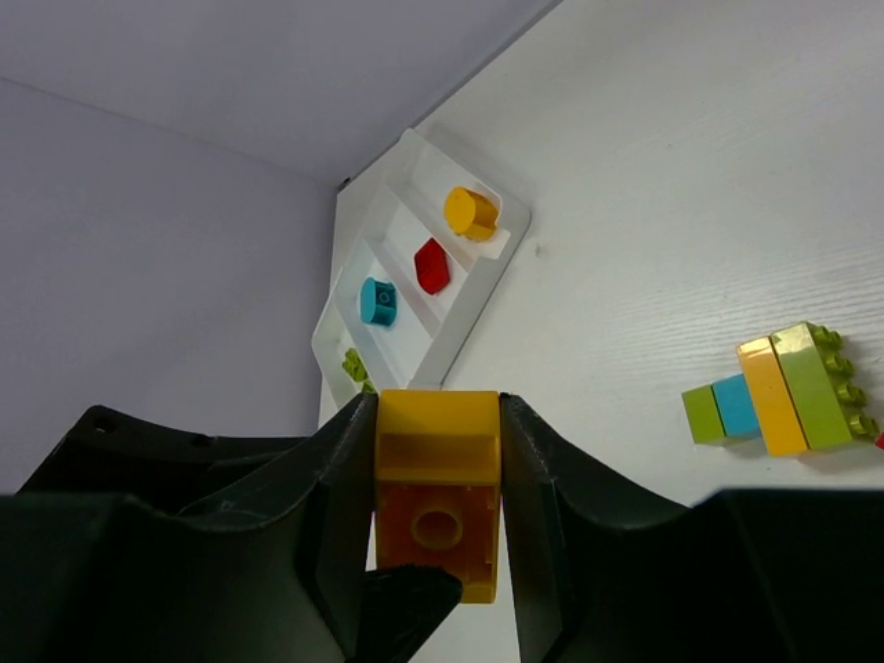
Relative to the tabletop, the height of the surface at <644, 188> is 0.000 meters.
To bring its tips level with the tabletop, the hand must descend 0.255 meters.
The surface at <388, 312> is 0.017 meters above the tabletop.
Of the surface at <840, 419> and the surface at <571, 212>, the surface at <840, 419> is higher.
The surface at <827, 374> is 0.031 meters above the tabletop.
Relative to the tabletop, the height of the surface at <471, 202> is 0.036 meters.
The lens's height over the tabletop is 0.341 meters.
